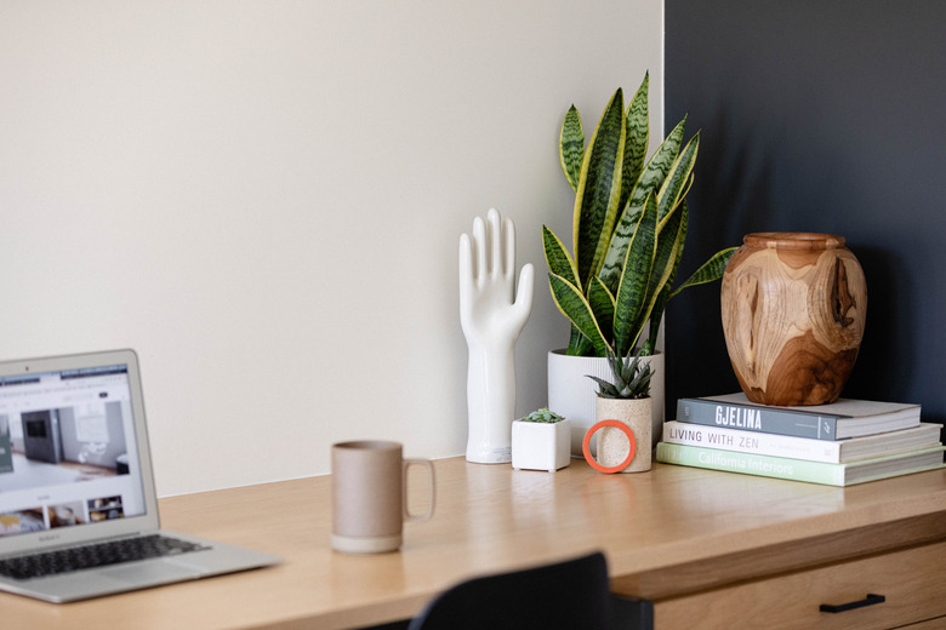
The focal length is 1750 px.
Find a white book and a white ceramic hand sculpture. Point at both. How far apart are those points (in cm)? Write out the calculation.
White book: pixel (802, 445), depth ≈ 194.4 cm
White ceramic hand sculpture: pixel (491, 332), depth ≈ 209.8 cm
Difference across the image ≈ 36.5 cm
Depth difference = 209.8 - 194.4 = 15.4 cm
Distance = sqrt(difference across the image^2 + depth difference^2) = sqrt(36.5^2 + 15.4^2) = 39.6 cm
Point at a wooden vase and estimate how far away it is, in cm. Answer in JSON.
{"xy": [793, 316], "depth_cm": 199.2}
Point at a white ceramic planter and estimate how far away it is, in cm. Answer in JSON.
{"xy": [585, 391], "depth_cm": 210.7}
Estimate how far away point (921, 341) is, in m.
2.06
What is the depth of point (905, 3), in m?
2.04
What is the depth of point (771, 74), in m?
2.19
